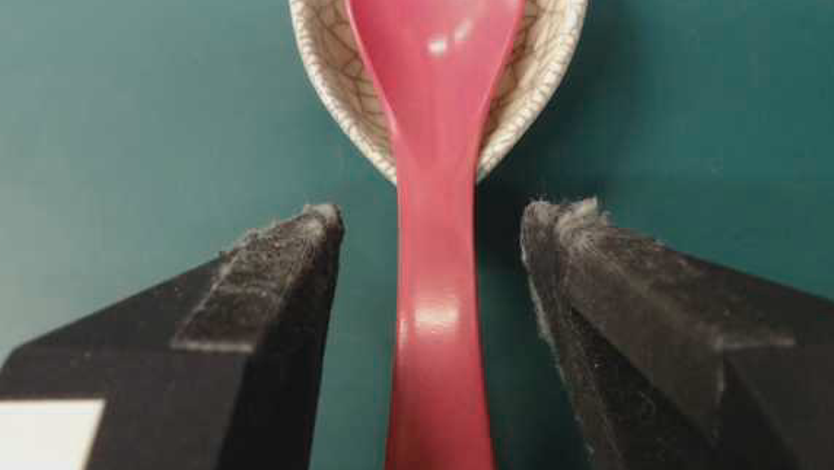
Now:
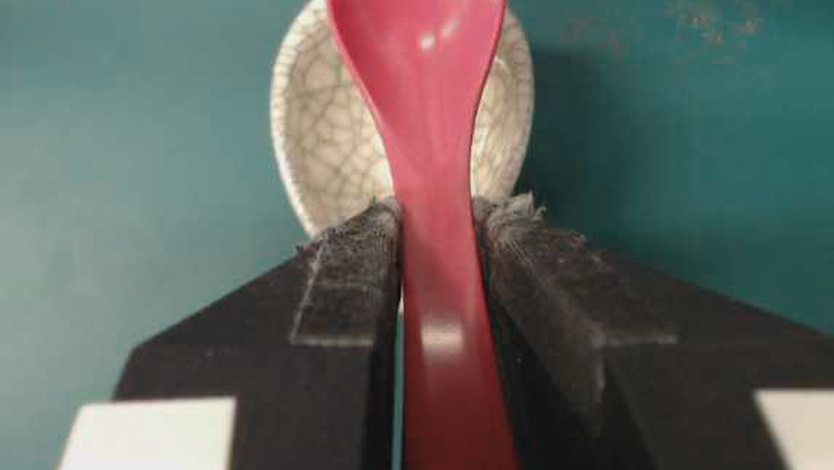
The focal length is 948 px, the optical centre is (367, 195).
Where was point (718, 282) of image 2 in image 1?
[772, 209]
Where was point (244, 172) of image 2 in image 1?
[246, 60]
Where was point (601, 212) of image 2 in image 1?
[645, 127]
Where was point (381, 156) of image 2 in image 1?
hidden
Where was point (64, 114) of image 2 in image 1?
out of view
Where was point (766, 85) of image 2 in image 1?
[826, 8]
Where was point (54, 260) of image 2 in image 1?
[22, 140]
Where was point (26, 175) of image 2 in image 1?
out of view
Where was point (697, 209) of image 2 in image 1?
[751, 131]
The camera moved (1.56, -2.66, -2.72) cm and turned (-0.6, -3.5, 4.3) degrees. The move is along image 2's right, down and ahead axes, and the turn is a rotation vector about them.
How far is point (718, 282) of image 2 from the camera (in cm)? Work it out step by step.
Same point in image 1: (772, 209)
Lens distortion: small
With the camera's turn undone = (772, 209) rotated by (0.6, 3.5, -4.3) degrees = (842, 166)
Shift in x = 842 - 718 = 124 px
Pixels from centre = 842 - 367 = 475 px
Depth = (focal length * move right - pixels from centre * move ahead) / shift = (948 * 1.56 - 475 * (-2.72)) / 124 = (1478.88 - (-1292)) / 124 = 2770.88 / 124 = 22.3 cm
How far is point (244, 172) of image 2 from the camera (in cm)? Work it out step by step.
Same point in image 1: (246, 60)
Lens distortion: small
With the camera's turn undone = (246, 60) rotated by (0.6, 3.5, -4.3) degrees = (294, 58)
Shift in y = 58 - 172 = -114 px
Pixels from centre = 58 - 195 = -137 px
Depth = (focal length * move down - pixels from centre * move ahead) / shift = (948 * (-2.66) - (-137) * (-2.72)) / (-114) = (-2521.68 - 372.64) / (-114) = -2894.32 / (-114) = 25.4 cm
